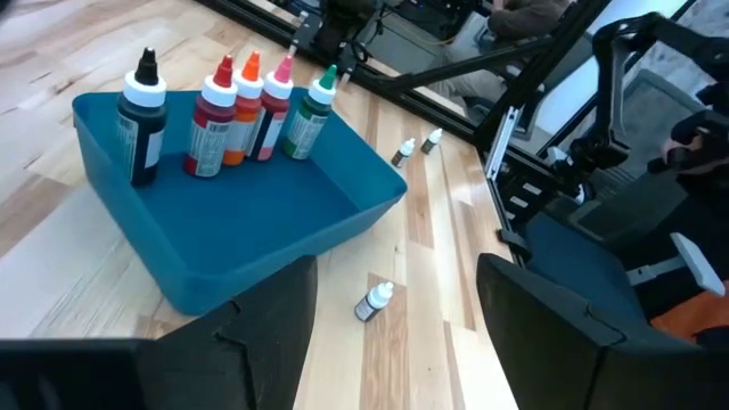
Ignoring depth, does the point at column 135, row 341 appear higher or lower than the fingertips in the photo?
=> lower
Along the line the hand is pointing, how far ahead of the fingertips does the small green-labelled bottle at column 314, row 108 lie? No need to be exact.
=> approximately 32 centimeters
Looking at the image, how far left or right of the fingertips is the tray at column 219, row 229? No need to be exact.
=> 15 centimeters left
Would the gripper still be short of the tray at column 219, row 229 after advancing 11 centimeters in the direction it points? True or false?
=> true
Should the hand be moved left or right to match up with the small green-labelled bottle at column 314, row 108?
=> left
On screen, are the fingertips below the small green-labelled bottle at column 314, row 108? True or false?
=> true
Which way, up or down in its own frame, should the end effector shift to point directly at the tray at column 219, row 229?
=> down
